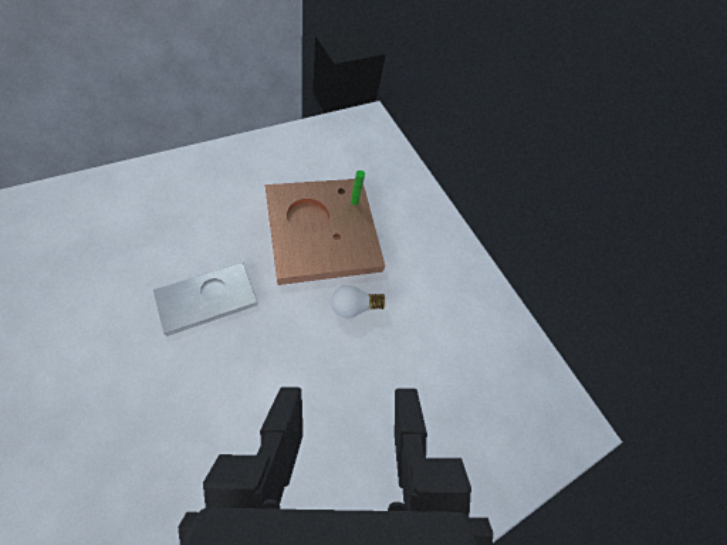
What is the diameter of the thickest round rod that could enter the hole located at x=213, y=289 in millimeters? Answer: ~24 mm
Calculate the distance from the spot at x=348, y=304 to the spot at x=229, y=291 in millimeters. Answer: ~120 mm
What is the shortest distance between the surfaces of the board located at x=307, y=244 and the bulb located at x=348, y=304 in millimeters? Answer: ~19 mm
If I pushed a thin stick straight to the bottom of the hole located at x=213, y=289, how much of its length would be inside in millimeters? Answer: ~3 mm
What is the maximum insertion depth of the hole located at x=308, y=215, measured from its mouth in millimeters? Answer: ~9 mm
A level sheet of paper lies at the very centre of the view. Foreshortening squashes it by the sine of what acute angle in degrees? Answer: ~62 deg
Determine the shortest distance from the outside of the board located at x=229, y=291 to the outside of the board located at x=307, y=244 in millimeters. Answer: ~25 mm
